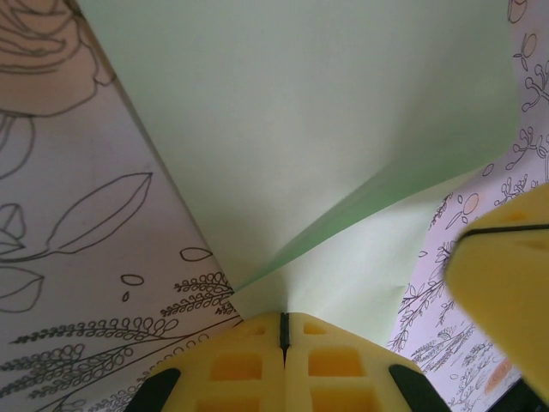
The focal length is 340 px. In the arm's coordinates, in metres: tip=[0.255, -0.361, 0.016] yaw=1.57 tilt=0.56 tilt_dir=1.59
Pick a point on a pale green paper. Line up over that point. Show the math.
Pale green paper: pixel (296, 116)
Where the gripper would land: (280, 325)
Error right in the image ≈ 0.004 m
Error up in the image ≈ 0.058 m
Image right, in the arm's axes = (cos(yaw), sin(yaw)) = (cos(1.57), sin(1.57)) = (0.001, 1.000)
Image up, in the arm's axes = (-sin(yaw), cos(yaw)) = (-1.000, 0.001)
Move = error right * image right + error up * image up = 0.004 * (0.001, 1.000) + 0.058 * (-1.000, 0.001) = (-0.058, 0.004) m
Target = tip + move = (0.255, -0.361) + (-0.058, 0.004) = (0.197, -0.357) m
Distance to move = sqrt((-0.058)^2 + 0.004^2) = 0.058 m
Lined up before the move (within 0.02 m)? 0.058 >= 0.02, so no
